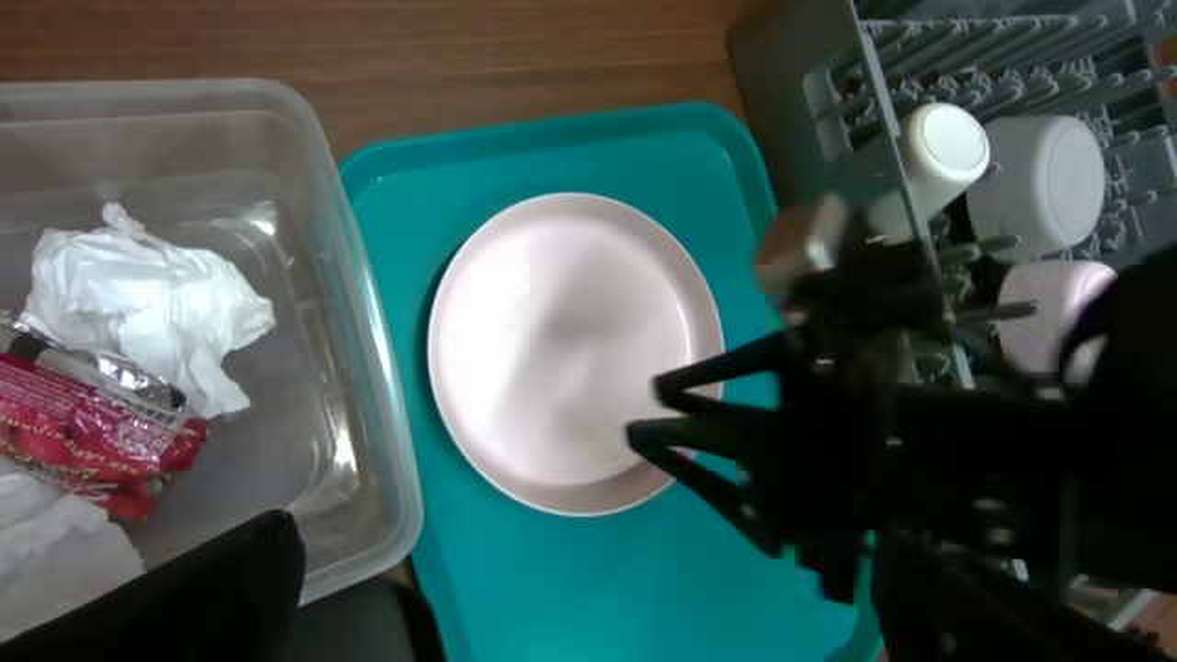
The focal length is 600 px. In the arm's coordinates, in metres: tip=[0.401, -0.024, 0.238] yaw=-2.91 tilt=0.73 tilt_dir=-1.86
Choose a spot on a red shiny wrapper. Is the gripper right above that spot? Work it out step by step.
Red shiny wrapper: pixel (92, 433)
Going straight down, the gripper lands at: (429, 476)
Offset right in the image ≈ -0.120 m
Offset up in the image ≈ 0.015 m
Image right, in the arm's axes = (cos(yaw), sin(yaw)) = (cos(-2.91), sin(-2.91)) = (-0.973, -0.230)
Image up, in the arm's axes = (-sin(yaw), cos(yaw)) = (0.230, -0.973)
Move = offset right × image right + offset up × image up = -0.120 × (-0.973, -0.230) + 0.015 × (0.230, -0.973) = (0.120, 0.013) m
Target = tip + move = (0.401, -0.024) + (0.120, 0.013) = (0.521, -0.011) m
Length of the move = √(0.120² + 0.013²) = 0.121 m
Lined up (within 0.02 m)? 0.121 ≥ 0.02, so no
